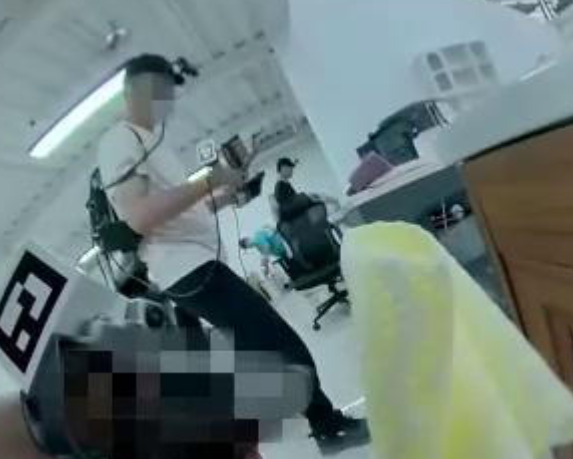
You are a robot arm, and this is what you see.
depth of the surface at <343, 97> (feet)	10.3
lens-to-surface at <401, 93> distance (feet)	10.3
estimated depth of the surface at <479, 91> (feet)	10.8
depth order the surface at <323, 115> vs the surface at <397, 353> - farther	surface at <323, 115>
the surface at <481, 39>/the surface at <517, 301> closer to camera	surface at <517, 301>
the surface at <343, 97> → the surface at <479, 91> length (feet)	5.9
